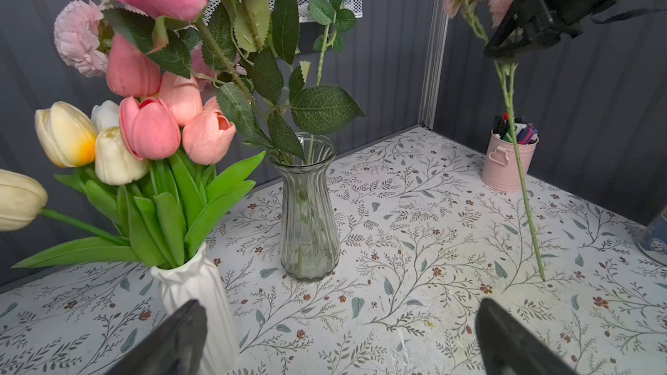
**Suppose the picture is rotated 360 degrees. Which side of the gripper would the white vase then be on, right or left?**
Left

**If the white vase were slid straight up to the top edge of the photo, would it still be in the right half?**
No

